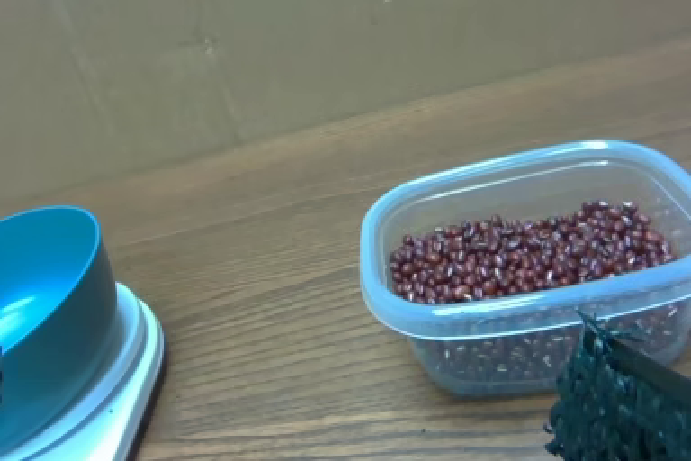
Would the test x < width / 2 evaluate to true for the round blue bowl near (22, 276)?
yes

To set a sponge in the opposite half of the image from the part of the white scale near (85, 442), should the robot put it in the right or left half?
right

